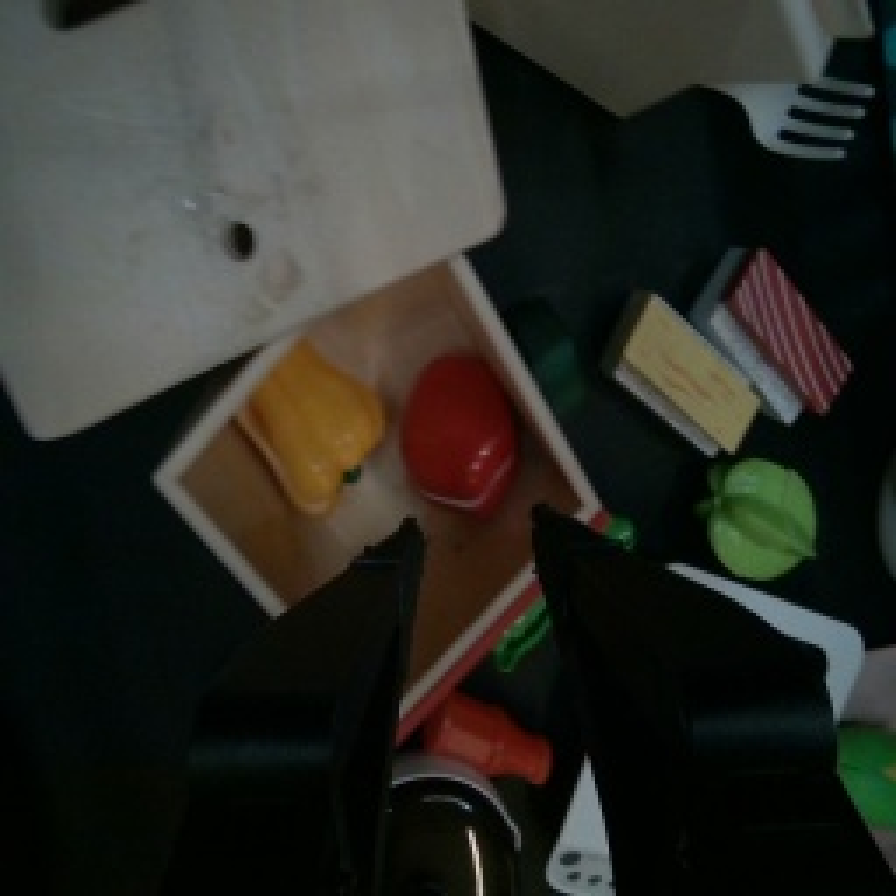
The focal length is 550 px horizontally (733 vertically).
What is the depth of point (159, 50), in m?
0.143
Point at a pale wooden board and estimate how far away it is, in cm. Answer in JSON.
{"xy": [211, 159], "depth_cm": 15.0}
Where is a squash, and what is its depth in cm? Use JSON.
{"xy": [316, 425], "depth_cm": 23.0}
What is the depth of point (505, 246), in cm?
26.4
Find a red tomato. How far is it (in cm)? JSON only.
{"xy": [456, 432], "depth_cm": 23.6}
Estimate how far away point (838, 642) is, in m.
0.336
